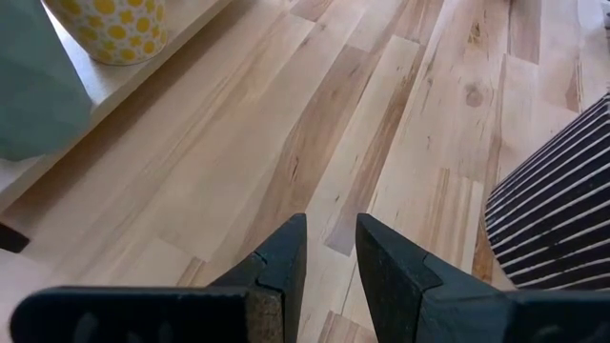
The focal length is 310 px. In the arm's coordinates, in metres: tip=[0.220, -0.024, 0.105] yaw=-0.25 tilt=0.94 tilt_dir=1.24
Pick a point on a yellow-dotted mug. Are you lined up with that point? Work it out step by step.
Yellow-dotted mug: at (117, 29)
Going straight down, the gripper lands at: (302, 299)
Gap right in the image ≈ -0.137 m
Gap up in the image ≈ 0.153 m
Image right, in the arm's axes = (cos(yaw), sin(yaw)) = (cos(-0.25), sin(-0.25)) = (0.969, -0.247)
Image up, in the arm's axes = (-sin(yaw), cos(yaw)) = (0.247, 0.969)
Move = gap right * image right + gap up * image up = -0.137 * (0.969, -0.247) + 0.153 * (0.247, 0.969) = (-0.095, 0.182) m
New position = tip + move = (0.220, -0.024) + (-0.095, 0.182) = (0.125, 0.158) m
Distance to move = sqrt((-0.095)^2 + 0.182^2) = 0.205 m
Lined up (within 0.02 m)? 0.205 >= 0.02, so no
